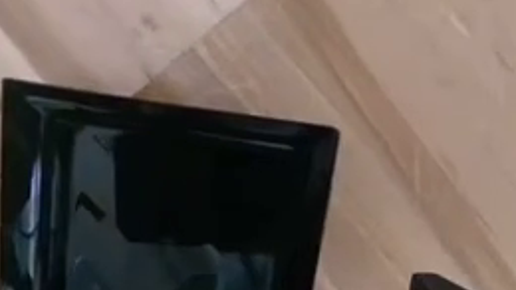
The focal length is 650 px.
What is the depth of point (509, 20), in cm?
12.0
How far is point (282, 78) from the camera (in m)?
0.128
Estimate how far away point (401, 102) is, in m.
0.126
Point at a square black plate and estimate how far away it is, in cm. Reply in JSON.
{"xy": [161, 251], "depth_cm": 13.1}
